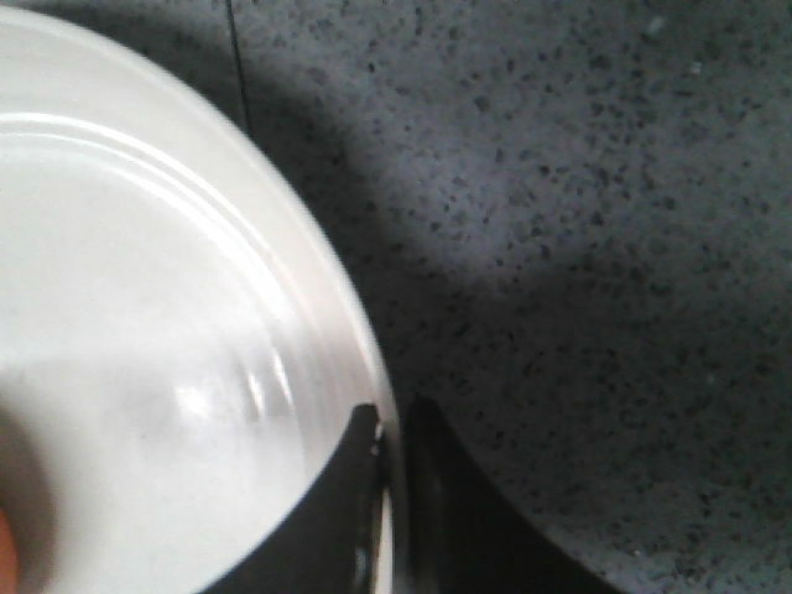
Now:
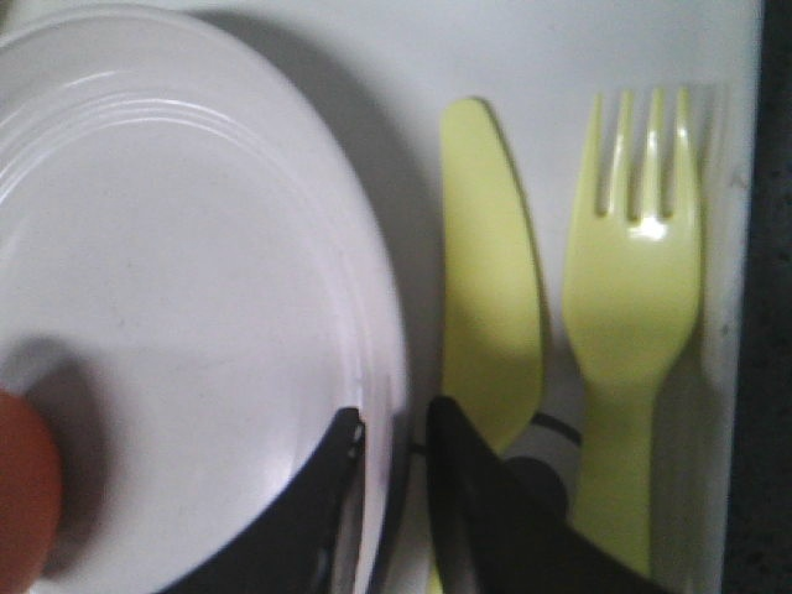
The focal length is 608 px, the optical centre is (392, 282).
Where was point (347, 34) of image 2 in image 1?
out of view
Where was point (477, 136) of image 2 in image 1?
out of view
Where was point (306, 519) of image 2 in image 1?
on the gripper
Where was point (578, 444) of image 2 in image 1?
out of view
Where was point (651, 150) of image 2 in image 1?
out of view
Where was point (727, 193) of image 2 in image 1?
out of view
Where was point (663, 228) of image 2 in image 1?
out of view
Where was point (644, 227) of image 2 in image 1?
out of view
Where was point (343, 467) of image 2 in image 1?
on the gripper
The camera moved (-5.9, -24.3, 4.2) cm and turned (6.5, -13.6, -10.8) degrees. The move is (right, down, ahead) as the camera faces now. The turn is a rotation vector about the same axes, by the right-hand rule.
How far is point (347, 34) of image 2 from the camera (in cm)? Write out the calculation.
Match in image 1: out of view, so can't triangulate
Estimated depth ≈ 15.6 cm
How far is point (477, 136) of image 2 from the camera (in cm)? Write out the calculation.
Match in image 1: out of view, so can't triangulate
Estimated depth ≈ 13.8 cm
